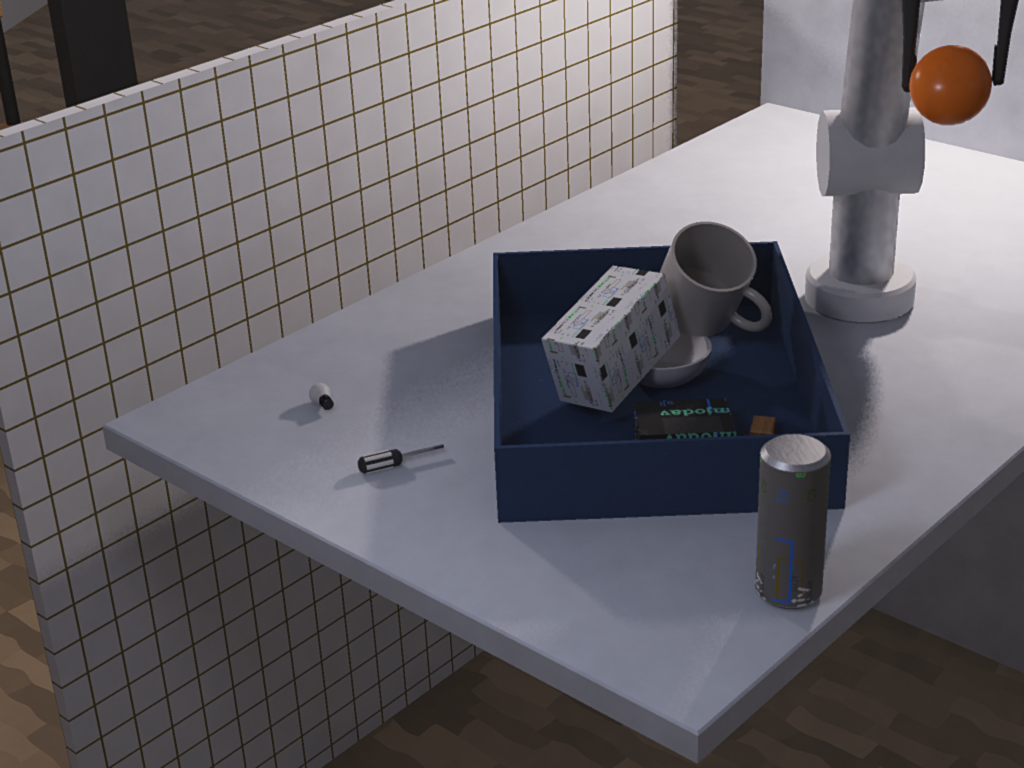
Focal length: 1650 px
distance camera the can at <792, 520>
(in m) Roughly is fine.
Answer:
1.3 m or so.
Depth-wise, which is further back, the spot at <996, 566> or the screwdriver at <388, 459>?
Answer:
My answer is the spot at <996, 566>.
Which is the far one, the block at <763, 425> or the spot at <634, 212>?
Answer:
That would be the spot at <634, 212>.
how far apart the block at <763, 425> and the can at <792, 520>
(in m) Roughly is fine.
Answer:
Around 0.3 m.
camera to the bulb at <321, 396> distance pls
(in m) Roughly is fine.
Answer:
Roughly 1.6 m from the viewpoint.
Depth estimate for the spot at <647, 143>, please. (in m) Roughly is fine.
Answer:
About 2.4 m from the camera.
